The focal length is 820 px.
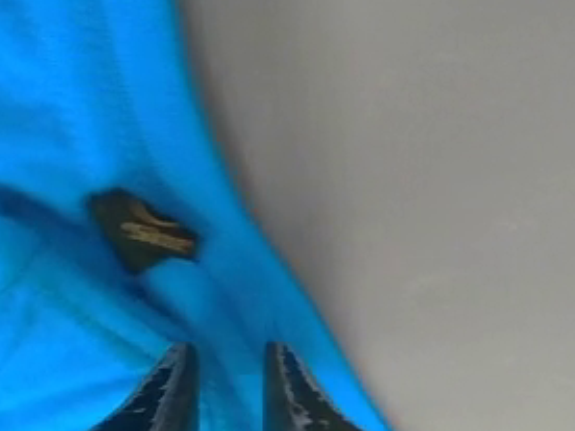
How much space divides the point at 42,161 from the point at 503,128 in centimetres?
7.7

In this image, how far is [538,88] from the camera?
13.6 cm

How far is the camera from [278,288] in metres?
0.15

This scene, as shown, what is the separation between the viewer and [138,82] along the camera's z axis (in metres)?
0.13

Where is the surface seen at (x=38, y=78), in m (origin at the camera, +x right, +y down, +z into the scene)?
(-0.039, -0.022, 0.128)

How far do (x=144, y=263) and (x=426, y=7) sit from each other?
2.46 inches

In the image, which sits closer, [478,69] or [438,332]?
[478,69]

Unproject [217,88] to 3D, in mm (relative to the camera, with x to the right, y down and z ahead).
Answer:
(-12, -21, 134)

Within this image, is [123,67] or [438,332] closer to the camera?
[123,67]

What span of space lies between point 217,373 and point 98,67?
0.194 ft

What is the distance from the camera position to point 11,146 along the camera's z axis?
0.433 ft

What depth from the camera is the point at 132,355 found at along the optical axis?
0.483ft

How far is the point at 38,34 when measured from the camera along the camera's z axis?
125mm

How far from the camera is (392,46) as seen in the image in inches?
5.22

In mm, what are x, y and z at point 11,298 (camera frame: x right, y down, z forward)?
(-49, 15, 142)

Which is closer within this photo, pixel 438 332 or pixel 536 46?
pixel 536 46

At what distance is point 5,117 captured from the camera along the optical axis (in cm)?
13.1

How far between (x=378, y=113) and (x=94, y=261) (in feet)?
0.18

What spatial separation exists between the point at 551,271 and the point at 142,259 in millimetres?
74

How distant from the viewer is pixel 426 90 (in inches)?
5.34

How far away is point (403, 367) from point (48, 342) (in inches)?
2.64
